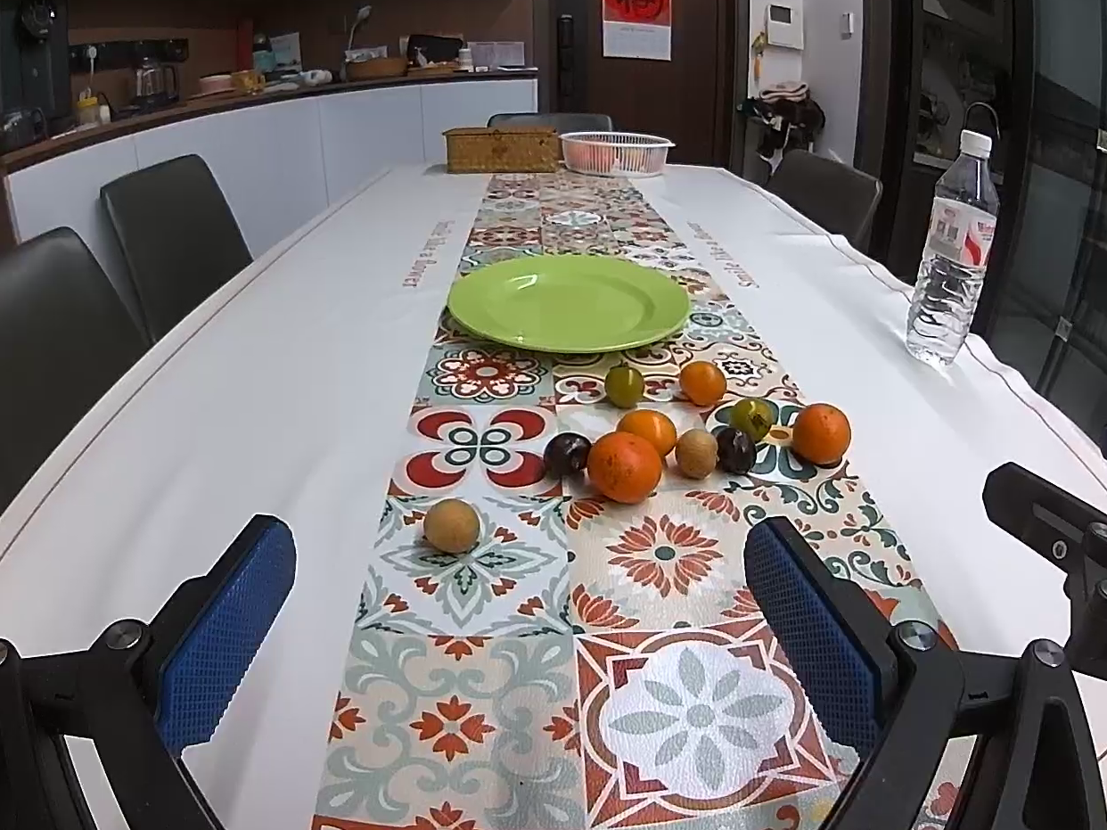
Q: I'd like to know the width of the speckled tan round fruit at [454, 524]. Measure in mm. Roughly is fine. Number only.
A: 27
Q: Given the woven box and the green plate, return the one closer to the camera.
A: green plate
